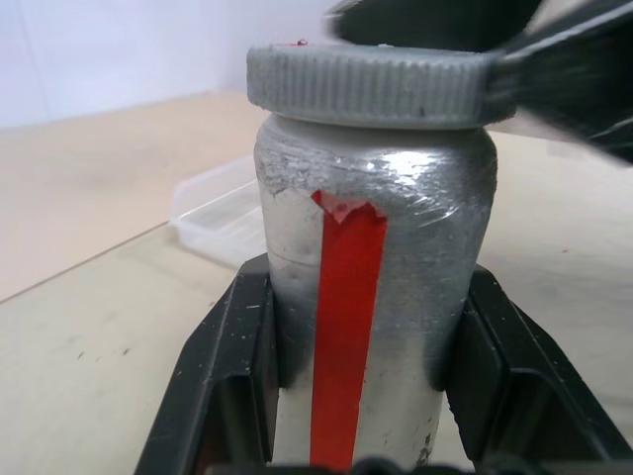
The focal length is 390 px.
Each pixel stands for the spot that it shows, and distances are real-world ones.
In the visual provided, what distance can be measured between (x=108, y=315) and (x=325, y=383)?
19.8cm

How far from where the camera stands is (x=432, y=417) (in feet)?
0.282

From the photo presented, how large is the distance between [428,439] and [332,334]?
0.044 m

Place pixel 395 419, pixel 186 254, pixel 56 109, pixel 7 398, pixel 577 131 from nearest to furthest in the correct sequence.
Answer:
pixel 577 131
pixel 395 419
pixel 7 398
pixel 186 254
pixel 56 109

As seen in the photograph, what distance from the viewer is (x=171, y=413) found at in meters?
0.058

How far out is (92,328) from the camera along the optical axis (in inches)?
8.50

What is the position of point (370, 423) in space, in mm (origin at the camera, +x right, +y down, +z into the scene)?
(11, 37, 78)

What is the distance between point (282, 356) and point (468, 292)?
3.9 cm

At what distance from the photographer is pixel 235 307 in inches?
2.80

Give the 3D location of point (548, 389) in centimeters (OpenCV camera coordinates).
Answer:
(3.5, 2.3, 5.9)

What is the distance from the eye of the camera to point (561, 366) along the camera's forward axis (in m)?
0.061

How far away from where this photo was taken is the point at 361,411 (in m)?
0.076

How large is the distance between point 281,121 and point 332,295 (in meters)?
0.030

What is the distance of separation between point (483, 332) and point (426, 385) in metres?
0.018

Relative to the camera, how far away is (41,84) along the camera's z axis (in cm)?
58.5

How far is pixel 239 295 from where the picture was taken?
0.243 ft

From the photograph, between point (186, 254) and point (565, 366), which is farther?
point (186, 254)

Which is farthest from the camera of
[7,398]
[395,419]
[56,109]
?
[56,109]

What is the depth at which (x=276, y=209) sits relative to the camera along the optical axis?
0.066 m

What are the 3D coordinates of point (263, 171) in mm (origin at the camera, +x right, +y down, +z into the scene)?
(-9, -11, 67)

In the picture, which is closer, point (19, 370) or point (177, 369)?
point (177, 369)

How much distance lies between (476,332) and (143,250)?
0.268 m

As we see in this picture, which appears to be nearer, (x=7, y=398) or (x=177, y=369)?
(x=177, y=369)
